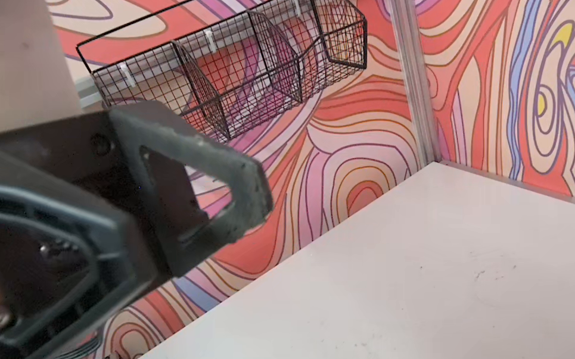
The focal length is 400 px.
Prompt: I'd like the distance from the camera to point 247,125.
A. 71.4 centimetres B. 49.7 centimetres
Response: A

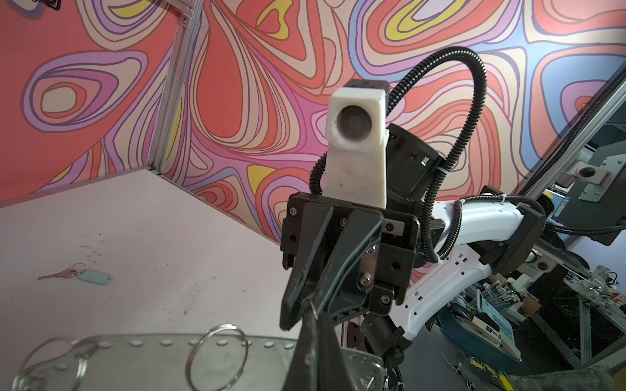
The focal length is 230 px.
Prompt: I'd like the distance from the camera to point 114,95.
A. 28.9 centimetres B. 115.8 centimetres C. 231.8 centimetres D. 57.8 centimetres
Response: D

